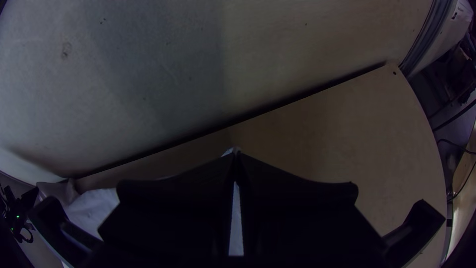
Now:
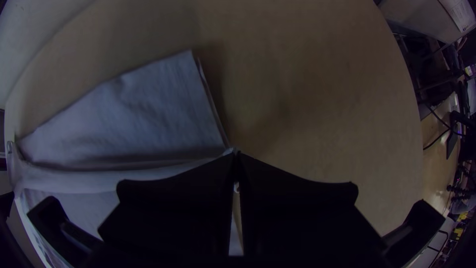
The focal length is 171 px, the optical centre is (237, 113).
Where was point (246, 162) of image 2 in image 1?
on the gripper
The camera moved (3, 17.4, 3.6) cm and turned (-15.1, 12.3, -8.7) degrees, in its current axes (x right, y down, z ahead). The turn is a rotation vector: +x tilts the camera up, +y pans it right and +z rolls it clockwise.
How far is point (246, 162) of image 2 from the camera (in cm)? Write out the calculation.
In image 1: it moves with the camera, so can't triangulate
Estimated depth ≈ 8.2 cm
